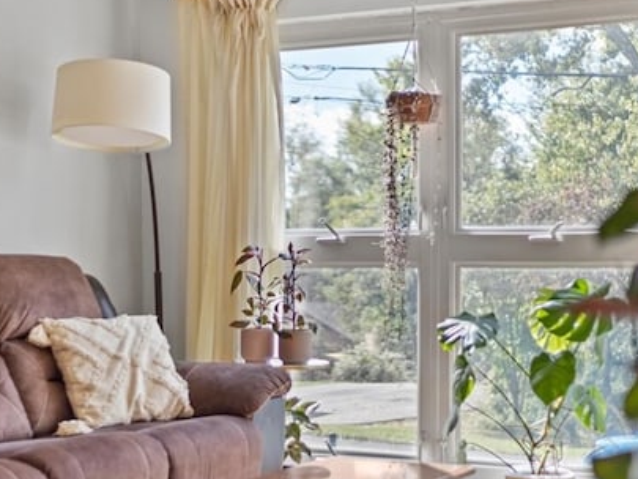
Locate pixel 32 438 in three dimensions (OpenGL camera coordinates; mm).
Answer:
(-975, -677, -4254)

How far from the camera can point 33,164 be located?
203 inches

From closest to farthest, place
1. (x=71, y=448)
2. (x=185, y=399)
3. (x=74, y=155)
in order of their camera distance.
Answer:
(x=71, y=448), (x=185, y=399), (x=74, y=155)

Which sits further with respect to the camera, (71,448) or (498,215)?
(498,215)

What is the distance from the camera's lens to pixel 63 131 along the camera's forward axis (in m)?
4.93

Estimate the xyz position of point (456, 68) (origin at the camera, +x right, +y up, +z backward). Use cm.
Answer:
(56, 70, -516)

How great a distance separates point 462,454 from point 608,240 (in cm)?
423

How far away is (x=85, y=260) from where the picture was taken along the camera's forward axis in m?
5.44

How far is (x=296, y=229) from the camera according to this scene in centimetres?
549

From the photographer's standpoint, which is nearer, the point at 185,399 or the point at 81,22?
the point at 185,399

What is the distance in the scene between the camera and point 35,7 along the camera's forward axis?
520cm

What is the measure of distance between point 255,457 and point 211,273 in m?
1.13

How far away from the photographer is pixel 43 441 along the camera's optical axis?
12.8 ft

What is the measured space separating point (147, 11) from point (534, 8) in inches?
71.0

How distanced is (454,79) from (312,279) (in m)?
1.05

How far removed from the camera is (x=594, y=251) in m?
4.91

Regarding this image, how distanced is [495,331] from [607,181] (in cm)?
74

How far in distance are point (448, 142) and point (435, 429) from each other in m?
1.17

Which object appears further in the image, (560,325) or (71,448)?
(560,325)

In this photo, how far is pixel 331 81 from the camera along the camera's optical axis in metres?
5.44

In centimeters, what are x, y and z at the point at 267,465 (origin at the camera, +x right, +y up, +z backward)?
(-19, -83, -462)

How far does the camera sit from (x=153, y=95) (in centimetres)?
485

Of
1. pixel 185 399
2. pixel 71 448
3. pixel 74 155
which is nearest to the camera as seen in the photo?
pixel 71 448
